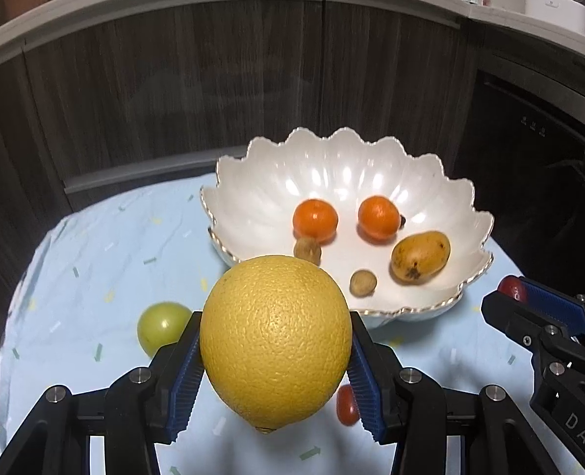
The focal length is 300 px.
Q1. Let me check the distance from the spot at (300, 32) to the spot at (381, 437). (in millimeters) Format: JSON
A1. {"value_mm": 605}

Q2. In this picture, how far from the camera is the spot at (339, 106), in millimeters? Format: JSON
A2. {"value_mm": 603}

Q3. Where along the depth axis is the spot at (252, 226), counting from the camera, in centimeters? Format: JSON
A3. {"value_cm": 31.5}

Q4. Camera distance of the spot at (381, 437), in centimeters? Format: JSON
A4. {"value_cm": 6.3}

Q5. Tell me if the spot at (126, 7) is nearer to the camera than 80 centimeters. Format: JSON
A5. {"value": true}

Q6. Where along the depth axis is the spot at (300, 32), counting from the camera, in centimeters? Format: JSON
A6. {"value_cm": 47.9}

